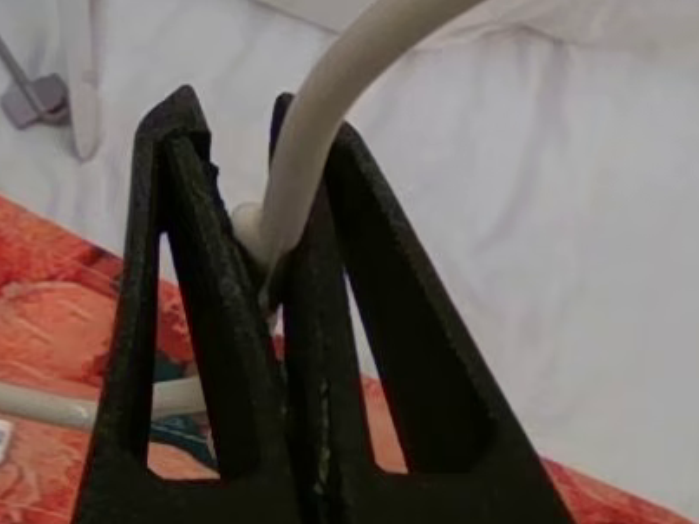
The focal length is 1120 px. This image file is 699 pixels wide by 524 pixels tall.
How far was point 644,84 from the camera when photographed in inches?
40.45

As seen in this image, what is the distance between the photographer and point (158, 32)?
896 mm

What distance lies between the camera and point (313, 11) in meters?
0.932

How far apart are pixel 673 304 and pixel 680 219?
0.082 metres

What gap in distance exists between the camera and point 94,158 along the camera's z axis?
0.831 m

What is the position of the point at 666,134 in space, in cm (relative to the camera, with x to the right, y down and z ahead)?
(26.8, -11.3, 101.1)

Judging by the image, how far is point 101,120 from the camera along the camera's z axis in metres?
0.844

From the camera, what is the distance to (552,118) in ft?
3.200

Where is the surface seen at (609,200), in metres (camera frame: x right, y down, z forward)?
(0.207, -0.053, 0.955)

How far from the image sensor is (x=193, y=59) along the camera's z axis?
2.938ft

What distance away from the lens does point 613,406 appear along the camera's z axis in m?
0.866

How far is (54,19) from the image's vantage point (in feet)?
2.868

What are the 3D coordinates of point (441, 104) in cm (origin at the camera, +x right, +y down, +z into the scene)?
(7.3, -13.3, 95.1)
